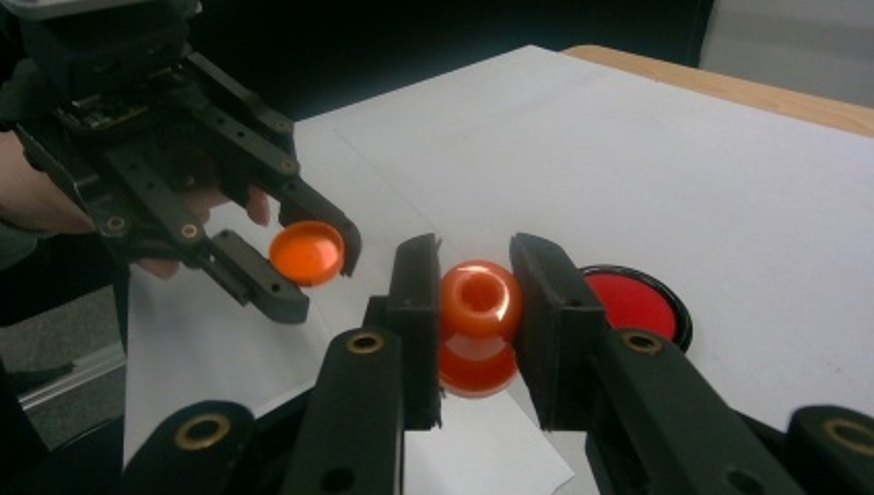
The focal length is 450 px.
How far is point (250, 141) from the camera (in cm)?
18.1
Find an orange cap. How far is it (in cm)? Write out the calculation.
Location: (308, 244)
Endpoints: (271, 253), (343, 253)
Size in the image = 343 - 271 = 72 px
Actual size ≈ 2.5 cm
Depth = focal length * actual size / size in the image = 450 * 2.5 / 72 = 15.6 cm
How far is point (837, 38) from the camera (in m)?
1.257
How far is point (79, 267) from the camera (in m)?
1.172
